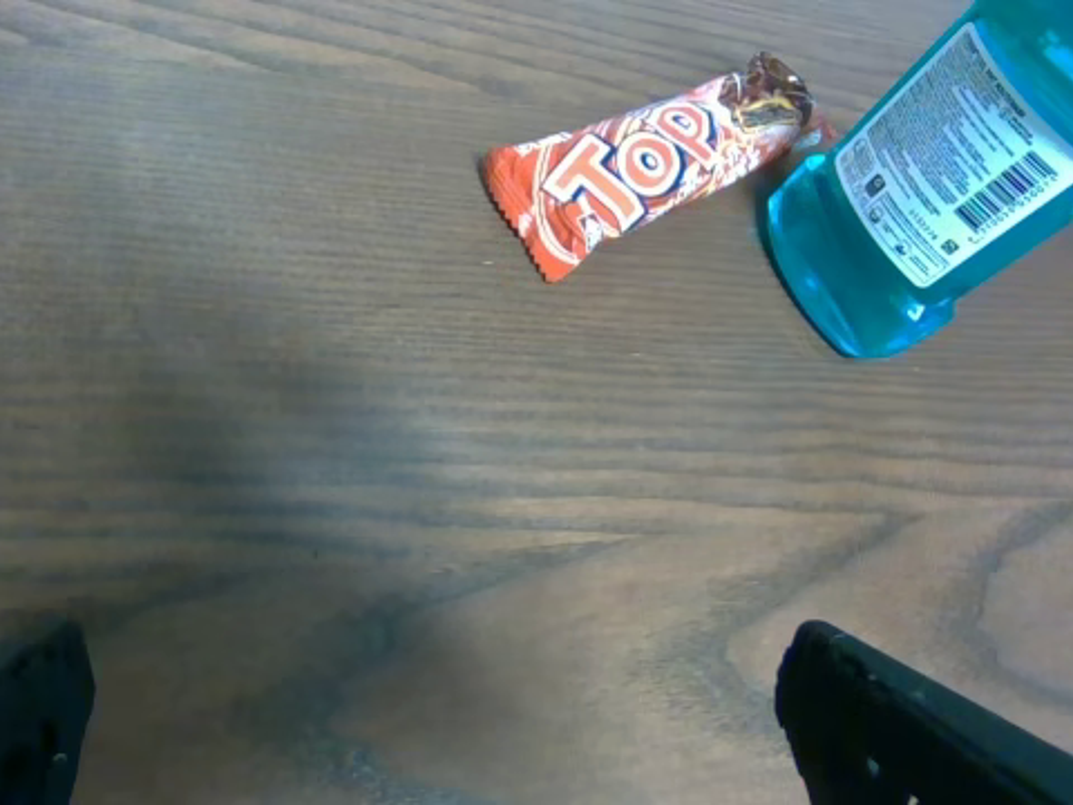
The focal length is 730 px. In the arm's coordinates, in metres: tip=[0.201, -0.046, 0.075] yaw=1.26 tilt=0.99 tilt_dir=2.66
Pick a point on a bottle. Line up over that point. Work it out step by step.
Bottle: pixel (993, 146)
Going straight down, the gripper lands at: (326, 724)
Gap right in the image ≈ 0.167 m
Gap up in the image ≈ 0.151 m
Image right, in the arm's axes = (cos(yaw), sin(yaw)) = (cos(1.26), sin(1.26)) = (0.306, 0.952)
Image up, in the arm's axes = (-sin(yaw), cos(yaw)) = (-0.952, 0.306)
Move = gap right × image right + gap up × image up = 0.167 × (0.306, 0.952) + 0.151 × (-0.952, 0.306) = (-0.093, 0.205) m
Goal = tip + move = (0.201, -0.046) + (-0.093, 0.205) = (0.108, 0.159) m
Distance to move = √((-0.093)² + 0.205²) = 0.225 m
Already lined up (within 0.02 m)? 0.225 ≥ 0.02, so no
